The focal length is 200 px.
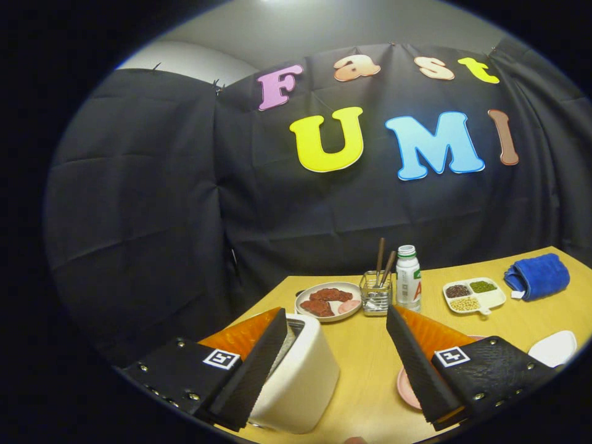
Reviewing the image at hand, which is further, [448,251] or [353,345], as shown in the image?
[448,251]

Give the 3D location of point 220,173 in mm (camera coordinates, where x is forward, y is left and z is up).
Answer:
(998, 411, 290)

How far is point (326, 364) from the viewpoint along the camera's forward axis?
0.717 ft

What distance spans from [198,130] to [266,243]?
76.8cm

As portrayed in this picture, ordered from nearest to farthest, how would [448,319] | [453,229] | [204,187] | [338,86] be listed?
[448,319] < [453,229] < [338,86] < [204,187]

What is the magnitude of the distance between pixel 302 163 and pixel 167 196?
613mm

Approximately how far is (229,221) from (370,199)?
0.707 m

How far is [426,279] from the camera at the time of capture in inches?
20.16

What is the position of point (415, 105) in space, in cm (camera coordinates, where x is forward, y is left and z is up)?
(59.4, -45.4, 57.5)

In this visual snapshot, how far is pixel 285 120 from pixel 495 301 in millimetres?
1105

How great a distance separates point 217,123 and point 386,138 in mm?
917

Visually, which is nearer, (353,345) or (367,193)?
(353,345)

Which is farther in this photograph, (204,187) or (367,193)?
(204,187)

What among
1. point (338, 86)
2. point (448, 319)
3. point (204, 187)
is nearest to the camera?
point (448, 319)

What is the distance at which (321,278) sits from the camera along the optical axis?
0.716 meters

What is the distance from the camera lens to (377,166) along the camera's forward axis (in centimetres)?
70.5

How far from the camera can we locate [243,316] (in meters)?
0.550

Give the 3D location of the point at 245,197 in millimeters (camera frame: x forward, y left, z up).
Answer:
(958, 247, 138)

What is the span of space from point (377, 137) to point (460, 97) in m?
0.482

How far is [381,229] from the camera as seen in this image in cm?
72.4

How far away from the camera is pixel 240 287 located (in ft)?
3.494

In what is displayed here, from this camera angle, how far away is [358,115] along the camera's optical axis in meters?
0.711

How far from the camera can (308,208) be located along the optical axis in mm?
840
